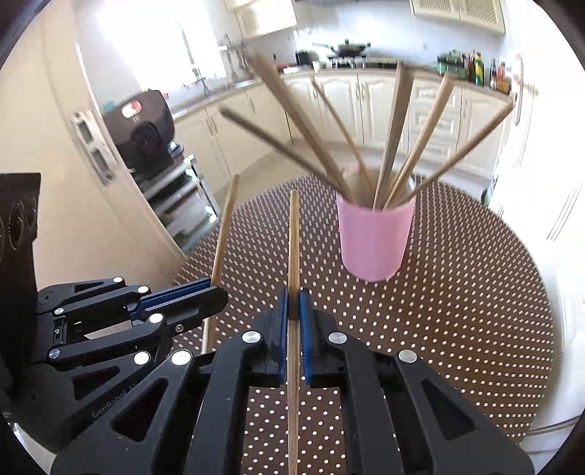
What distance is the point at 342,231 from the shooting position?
0.226 metres

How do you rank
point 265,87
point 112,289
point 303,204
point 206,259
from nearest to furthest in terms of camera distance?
point 112,289, point 206,259, point 303,204, point 265,87

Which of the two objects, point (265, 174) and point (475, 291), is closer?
point (475, 291)

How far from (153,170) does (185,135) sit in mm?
733

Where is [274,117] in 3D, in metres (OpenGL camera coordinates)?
(-0.157, 1.092, -1.827)

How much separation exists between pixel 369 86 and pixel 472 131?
82.1 centimetres

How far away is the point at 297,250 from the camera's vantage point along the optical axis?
13.1 centimetres

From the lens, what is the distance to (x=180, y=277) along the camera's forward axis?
303 millimetres

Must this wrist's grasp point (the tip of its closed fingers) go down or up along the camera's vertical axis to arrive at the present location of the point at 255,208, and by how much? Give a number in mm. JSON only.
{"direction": "up", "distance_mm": 87}

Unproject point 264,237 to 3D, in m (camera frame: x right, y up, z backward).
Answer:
(-0.039, 0.002, -0.327)

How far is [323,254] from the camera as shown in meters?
0.282

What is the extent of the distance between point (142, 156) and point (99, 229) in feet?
1.636

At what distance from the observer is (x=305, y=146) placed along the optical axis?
2.017 meters

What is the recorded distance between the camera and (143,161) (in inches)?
25.12

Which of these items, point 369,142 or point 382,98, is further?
point 369,142

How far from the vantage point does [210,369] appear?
0.064m

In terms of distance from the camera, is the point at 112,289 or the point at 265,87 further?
the point at 265,87

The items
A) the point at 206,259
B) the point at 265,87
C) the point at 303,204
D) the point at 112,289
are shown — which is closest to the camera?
the point at 112,289

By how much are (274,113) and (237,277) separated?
1935 millimetres

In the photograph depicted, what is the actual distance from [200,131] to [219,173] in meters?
0.355

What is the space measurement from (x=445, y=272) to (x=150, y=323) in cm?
28.3

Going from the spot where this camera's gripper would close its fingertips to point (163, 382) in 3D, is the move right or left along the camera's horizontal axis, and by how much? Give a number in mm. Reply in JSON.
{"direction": "left", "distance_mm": 41}

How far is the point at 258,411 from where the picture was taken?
165mm

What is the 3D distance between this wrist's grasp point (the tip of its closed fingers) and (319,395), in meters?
0.114

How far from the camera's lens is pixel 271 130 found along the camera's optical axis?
187.2 cm

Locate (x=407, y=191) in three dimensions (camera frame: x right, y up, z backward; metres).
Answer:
(0.105, 0.043, -0.184)

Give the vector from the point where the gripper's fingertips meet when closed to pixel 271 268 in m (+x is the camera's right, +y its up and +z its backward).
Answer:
(-0.027, -0.001, -0.155)
